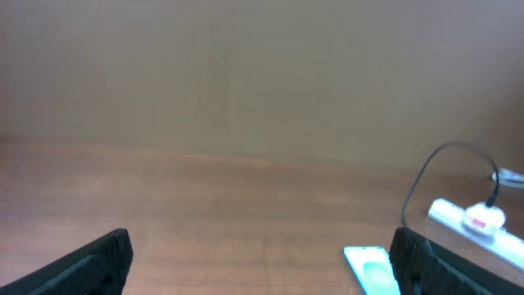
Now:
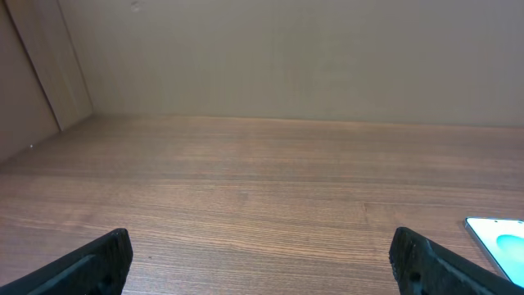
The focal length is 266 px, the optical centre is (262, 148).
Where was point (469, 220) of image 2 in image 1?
[346, 249]
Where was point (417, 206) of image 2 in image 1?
[306, 240]
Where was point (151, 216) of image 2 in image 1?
[18, 266]
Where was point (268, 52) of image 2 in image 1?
[180, 88]
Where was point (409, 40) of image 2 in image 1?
[305, 94]
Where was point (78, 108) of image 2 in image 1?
out of view
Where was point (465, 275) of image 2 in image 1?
on the gripper
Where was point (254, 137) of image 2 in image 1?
[160, 171]
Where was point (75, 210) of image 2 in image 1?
out of view
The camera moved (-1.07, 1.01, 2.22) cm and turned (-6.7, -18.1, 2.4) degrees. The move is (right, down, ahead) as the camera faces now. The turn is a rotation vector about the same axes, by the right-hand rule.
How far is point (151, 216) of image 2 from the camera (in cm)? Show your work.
Same point in image 1: (18, 266)
Lens distortion: small
Without the rotation = (18, 266) rotated by (6.7, 18.1, -2.4) degrees = (150, 219)
Disparity in y = 219 - 216 = 3 px, too small to triangulate
Estimated depth ~ 36.1 cm
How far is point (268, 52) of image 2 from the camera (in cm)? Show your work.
Same point in image 1: (180, 88)
Lens distortion: small
Without the rotation = (180, 88) rotated by (6.7, 18.1, -2.4) degrees = (262, 59)
Disparity in y = 59 - 52 = 7 px, too small to triangulate
Estimated depth ~ 57.6 cm
